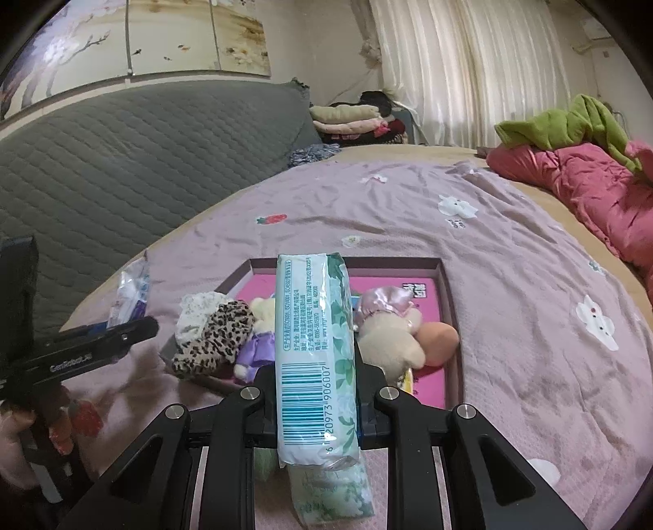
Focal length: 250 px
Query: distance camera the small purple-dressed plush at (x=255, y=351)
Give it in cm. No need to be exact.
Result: 22 centimetres
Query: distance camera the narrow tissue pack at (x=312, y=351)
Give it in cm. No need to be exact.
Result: 8 centimetres
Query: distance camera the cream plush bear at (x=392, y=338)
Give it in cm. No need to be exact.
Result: 17 centimetres
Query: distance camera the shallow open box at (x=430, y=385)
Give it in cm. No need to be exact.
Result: 19 centimetres
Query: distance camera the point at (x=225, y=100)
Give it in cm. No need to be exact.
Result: 86 centimetres
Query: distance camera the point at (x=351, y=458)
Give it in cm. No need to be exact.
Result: 6 centimetres
